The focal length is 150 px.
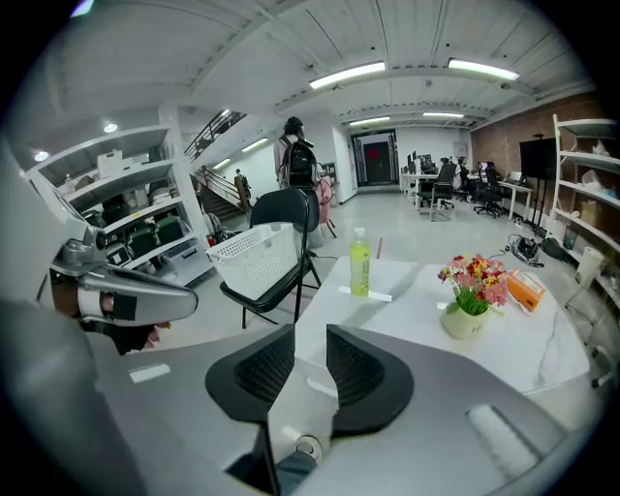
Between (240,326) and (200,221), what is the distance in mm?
1621

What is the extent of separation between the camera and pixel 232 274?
0.510m

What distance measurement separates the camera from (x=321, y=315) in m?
0.418

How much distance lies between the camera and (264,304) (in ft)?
1.777

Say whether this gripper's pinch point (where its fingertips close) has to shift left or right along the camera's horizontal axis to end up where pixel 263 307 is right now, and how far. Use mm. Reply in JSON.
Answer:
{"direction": "left", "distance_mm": 179}

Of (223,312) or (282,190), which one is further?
(223,312)

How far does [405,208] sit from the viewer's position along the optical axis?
9.460ft

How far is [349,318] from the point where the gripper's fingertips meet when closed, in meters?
0.334

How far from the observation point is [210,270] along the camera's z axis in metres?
1.819

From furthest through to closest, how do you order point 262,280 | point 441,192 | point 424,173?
point 424,173, point 441,192, point 262,280

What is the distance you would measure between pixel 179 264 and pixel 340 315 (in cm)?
166.7

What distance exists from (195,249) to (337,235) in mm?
1823

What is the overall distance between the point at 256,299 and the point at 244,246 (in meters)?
0.308

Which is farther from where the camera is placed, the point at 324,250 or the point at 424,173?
the point at 424,173

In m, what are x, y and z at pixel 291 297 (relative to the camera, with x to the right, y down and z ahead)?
(-0.154, 0.356, 1.122)

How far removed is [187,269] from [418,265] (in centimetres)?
195.4

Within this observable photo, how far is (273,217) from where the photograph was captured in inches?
31.36

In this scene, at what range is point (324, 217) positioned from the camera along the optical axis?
1.940 metres

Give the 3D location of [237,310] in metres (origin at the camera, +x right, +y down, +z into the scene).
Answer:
(-0.595, 0.472, 1.083)

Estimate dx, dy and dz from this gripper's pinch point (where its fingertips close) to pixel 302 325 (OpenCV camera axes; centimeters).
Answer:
(-1.5, 15.6, 28.7)

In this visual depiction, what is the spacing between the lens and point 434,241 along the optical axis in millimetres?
1452

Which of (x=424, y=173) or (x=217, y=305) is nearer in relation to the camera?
(x=217, y=305)

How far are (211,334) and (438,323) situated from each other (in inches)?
50.82

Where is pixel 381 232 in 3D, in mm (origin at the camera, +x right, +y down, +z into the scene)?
(1008, -299, 1960)

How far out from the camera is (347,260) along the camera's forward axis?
66.5 cm

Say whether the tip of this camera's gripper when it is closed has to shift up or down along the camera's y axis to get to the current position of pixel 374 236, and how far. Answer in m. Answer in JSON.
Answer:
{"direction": "up", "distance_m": 0.269}

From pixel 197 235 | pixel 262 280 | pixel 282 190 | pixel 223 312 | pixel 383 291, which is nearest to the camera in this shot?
pixel 383 291
